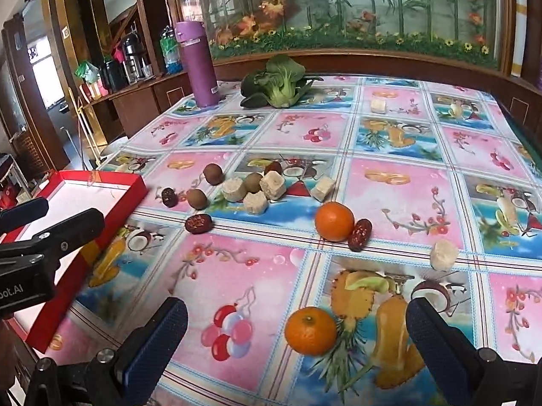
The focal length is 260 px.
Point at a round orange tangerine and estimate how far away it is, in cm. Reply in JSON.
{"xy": [311, 331], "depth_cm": 14.7}
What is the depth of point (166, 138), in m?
0.45
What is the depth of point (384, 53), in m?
1.02
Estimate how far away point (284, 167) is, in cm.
31.8
